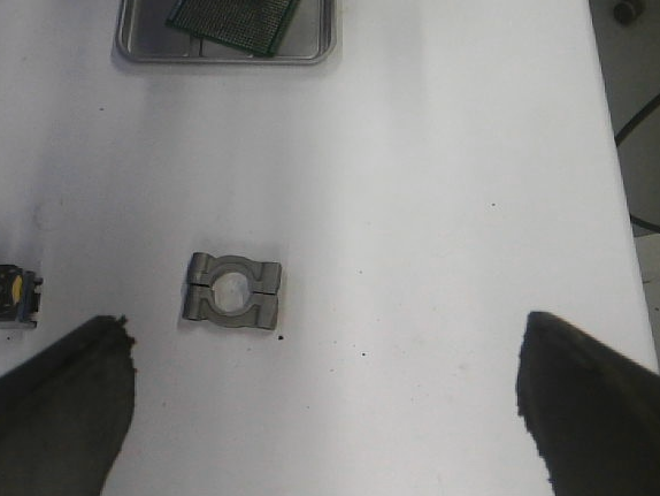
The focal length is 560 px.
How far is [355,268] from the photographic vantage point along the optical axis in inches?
13.25

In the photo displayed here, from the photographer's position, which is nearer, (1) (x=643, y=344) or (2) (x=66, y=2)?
(1) (x=643, y=344)

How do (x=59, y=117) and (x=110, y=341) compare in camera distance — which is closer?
(x=110, y=341)

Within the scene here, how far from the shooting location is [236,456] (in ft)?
1.004

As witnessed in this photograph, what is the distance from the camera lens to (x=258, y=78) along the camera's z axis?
374 millimetres

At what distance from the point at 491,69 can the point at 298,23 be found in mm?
135

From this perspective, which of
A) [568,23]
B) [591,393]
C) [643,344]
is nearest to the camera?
[591,393]

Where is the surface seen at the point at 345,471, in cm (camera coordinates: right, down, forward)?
(0.8, 11.7, 30.5)

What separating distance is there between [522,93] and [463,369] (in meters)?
0.185

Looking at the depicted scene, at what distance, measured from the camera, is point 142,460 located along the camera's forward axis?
0.305 metres

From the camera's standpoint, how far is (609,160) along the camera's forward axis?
0.359 m

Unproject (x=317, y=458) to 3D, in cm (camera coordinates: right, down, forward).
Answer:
(-0.7, 11.2, 30.7)

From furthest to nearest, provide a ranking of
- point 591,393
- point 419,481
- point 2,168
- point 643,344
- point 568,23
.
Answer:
point 568,23, point 2,168, point 643,344, point 419,481, point 591,393

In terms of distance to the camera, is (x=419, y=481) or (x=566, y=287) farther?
(x=566, y=287)

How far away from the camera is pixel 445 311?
330 mm

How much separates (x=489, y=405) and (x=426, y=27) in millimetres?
250

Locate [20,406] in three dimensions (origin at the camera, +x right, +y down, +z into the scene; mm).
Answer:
(-39, 20, 71)

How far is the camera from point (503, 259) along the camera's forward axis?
34.0 centimetres

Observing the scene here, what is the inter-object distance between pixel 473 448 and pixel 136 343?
19.4 cm

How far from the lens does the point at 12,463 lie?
0.229ft

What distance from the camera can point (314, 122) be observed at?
1.197ft

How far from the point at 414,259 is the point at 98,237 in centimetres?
19.1

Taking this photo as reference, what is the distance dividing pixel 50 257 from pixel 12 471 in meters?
0.296
